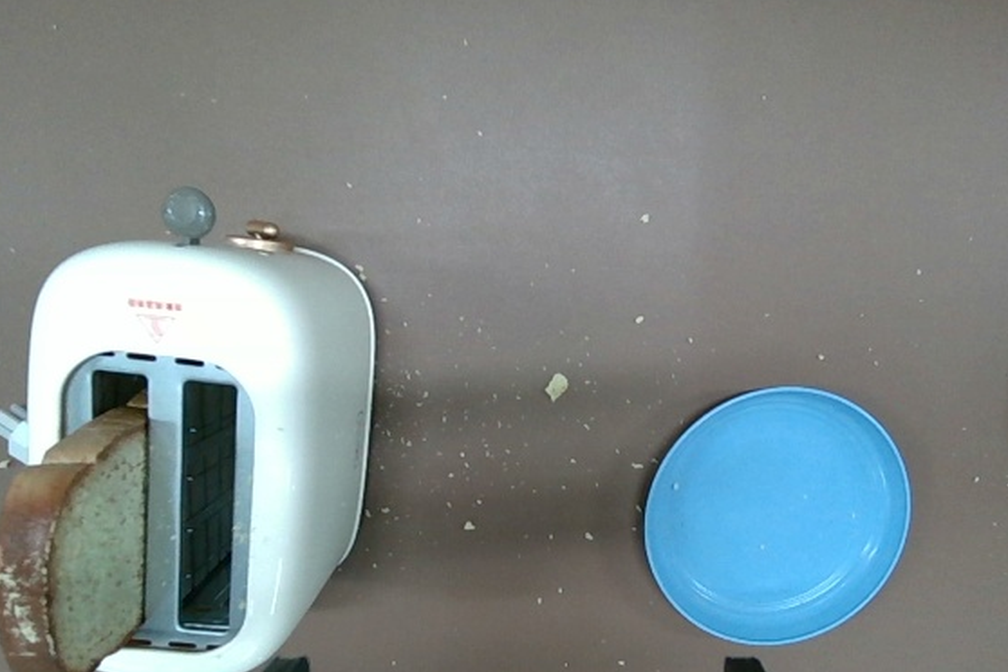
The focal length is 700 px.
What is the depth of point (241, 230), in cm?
47.1
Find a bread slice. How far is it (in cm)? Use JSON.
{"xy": [71, 530], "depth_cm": 27.9}
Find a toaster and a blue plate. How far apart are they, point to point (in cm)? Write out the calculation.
Toaster: at (246, 340), depth ≈ 32.4 cm
Blue plate: at (781, 499), depth ≈ 52.9 cm
Gap across the image ≈ 32.8 cm
Depth gap = 52.9 - 32.4 = 20.5 cm
Distance = √(gap across the image² + depth gap²) = √(32.8² + 20.5²) = 38.7 cm
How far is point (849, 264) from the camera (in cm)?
50.3
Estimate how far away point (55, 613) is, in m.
0.275
